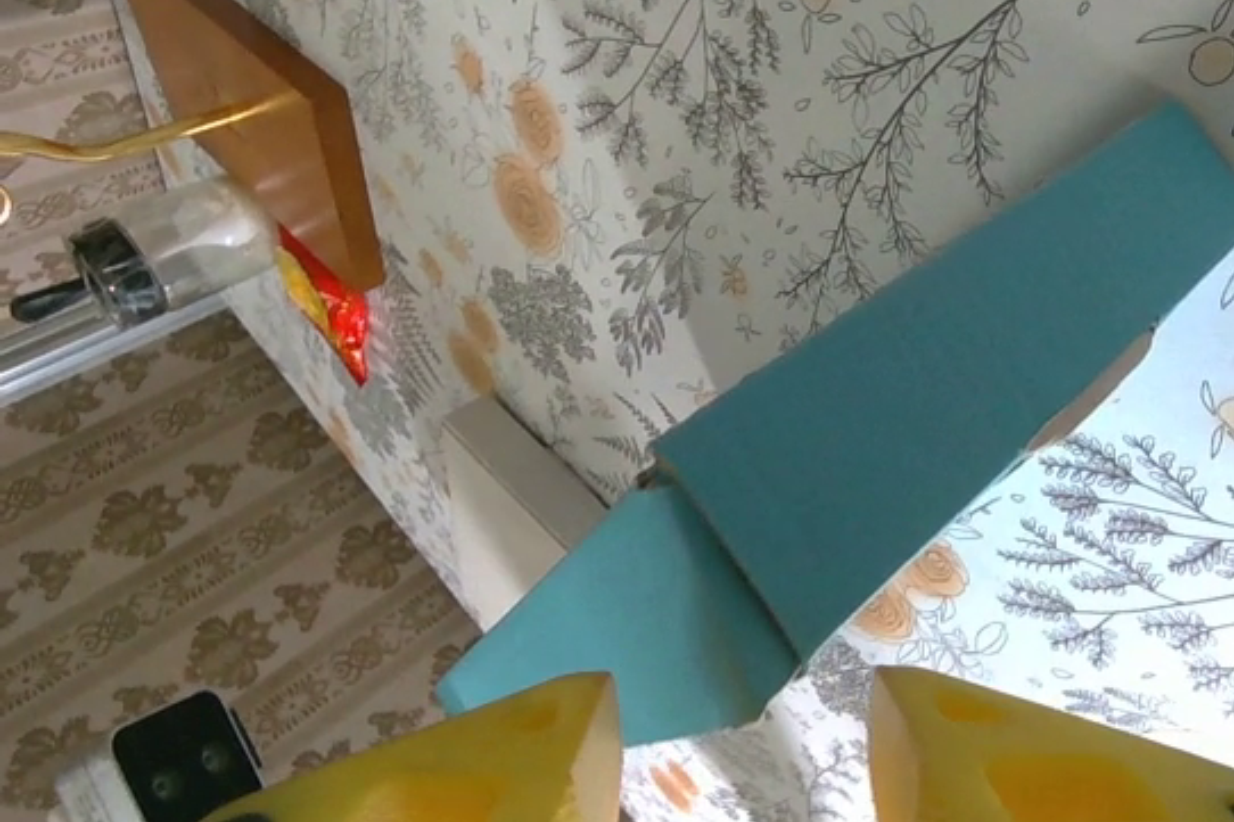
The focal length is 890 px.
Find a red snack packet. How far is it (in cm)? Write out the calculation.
Location: (335, 308)
Edges: (278, 232), (366, 345)
Apparent size = √((366 − 278)² + (345 − 232)²) = 143 px
Real size ≈ 8.3 cm
Distance from the camera = focal length × real size ÷ apparent size = 890 × 8.3 ÷ 143 = 51.7 cm
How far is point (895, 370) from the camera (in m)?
0.12
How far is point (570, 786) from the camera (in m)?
0.07
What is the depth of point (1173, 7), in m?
0.16
